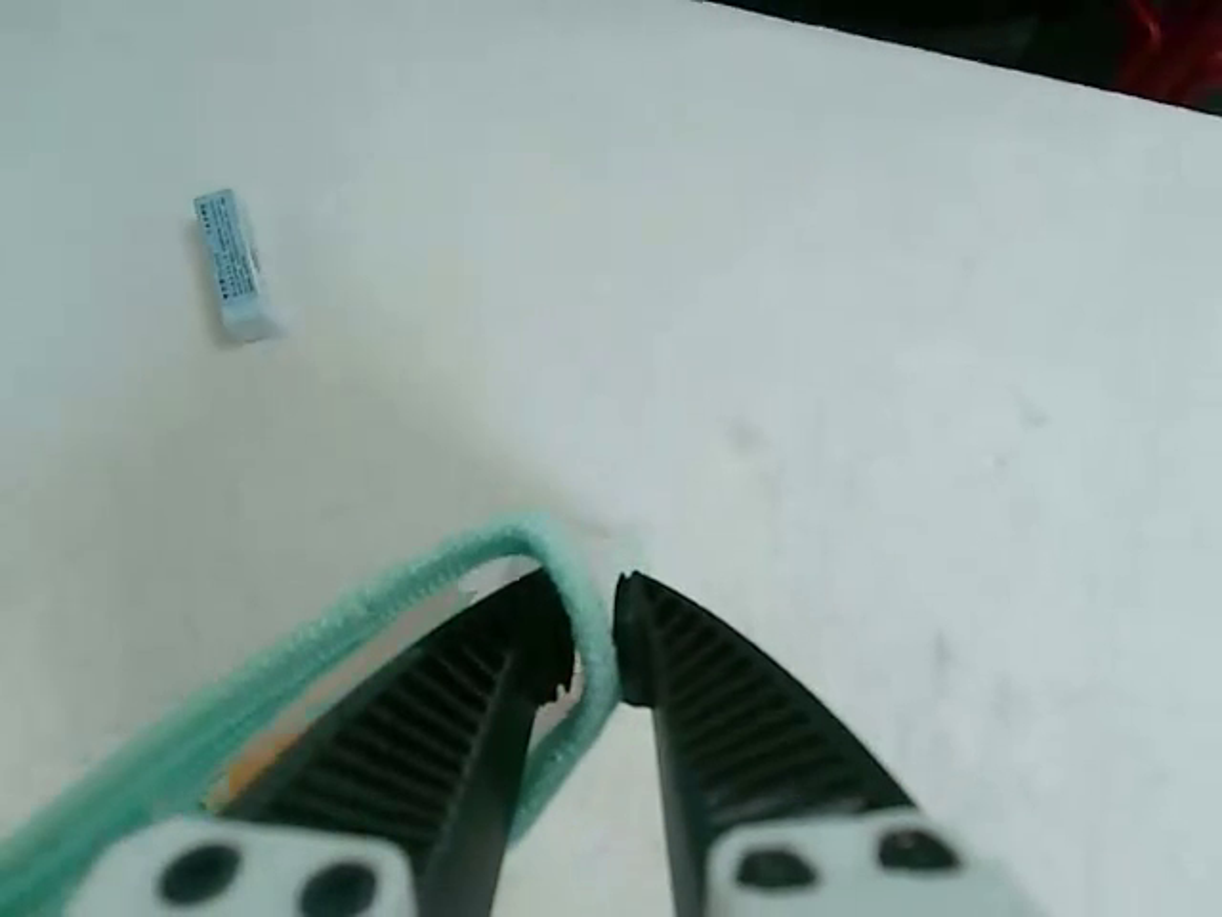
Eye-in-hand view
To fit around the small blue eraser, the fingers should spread 19 mm.
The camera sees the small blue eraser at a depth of 337 mm.
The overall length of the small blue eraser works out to 63 mm.
